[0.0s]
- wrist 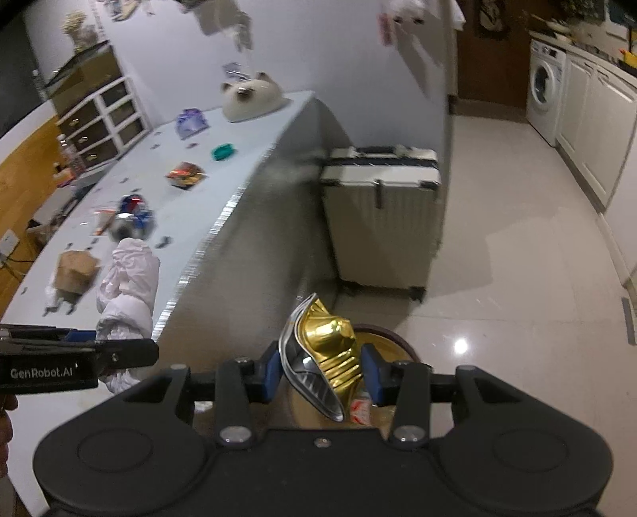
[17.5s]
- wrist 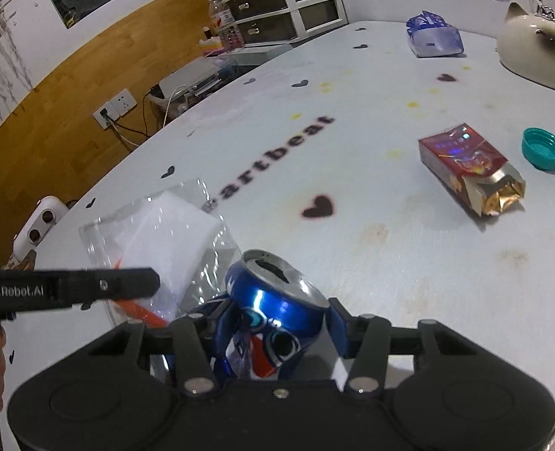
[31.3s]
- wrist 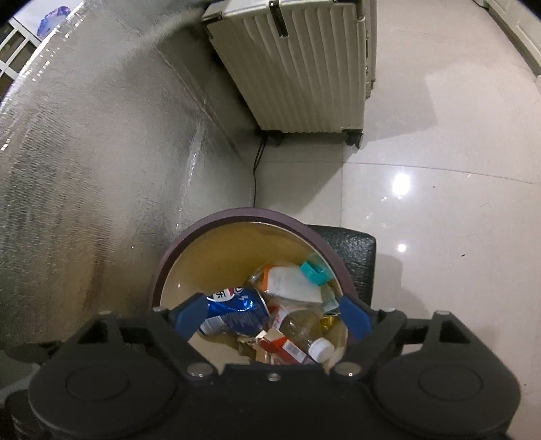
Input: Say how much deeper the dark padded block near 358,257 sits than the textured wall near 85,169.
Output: 24.7 cm.
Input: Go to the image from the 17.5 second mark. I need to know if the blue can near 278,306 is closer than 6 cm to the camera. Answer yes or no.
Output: No.
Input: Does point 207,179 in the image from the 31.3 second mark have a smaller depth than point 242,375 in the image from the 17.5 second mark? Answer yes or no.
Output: No.
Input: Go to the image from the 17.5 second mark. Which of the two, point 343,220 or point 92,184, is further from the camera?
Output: Point 92,184.
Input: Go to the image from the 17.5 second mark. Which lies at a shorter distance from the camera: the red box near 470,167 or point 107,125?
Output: The red box near 470,167.
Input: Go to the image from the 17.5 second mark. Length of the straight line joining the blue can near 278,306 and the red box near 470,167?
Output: 16.9 cm.
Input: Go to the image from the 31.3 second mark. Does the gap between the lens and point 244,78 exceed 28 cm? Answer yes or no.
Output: Yes.
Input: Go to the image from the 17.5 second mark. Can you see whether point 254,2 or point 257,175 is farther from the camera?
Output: Point 254,2.
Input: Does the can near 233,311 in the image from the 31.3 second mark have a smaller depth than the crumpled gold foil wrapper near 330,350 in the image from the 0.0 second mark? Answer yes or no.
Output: No.
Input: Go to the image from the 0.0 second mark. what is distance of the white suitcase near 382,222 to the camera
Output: 85.5 cm.
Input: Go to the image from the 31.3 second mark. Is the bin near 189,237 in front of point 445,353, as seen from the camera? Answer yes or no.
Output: No.
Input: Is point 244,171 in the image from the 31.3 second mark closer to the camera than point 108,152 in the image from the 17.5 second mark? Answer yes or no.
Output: Yes.
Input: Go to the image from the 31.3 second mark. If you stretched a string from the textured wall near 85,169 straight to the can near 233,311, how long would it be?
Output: 26.9 cm.
